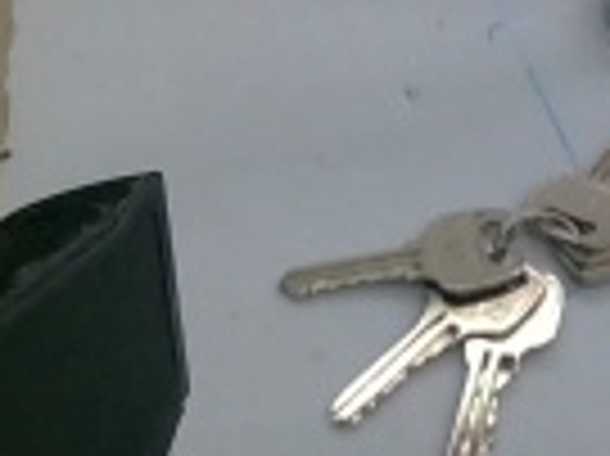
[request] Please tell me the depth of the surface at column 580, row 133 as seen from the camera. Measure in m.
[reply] Maybe 0.235 m.
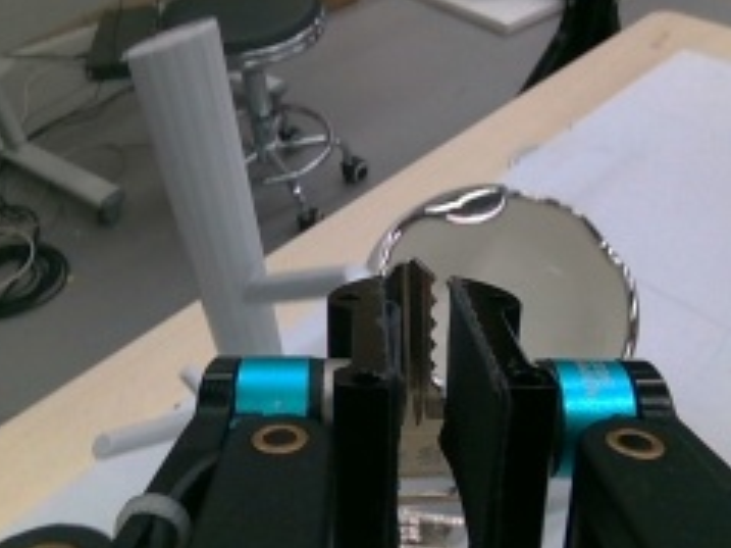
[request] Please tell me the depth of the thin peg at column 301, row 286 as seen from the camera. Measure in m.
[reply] Maybe 0.162 m.
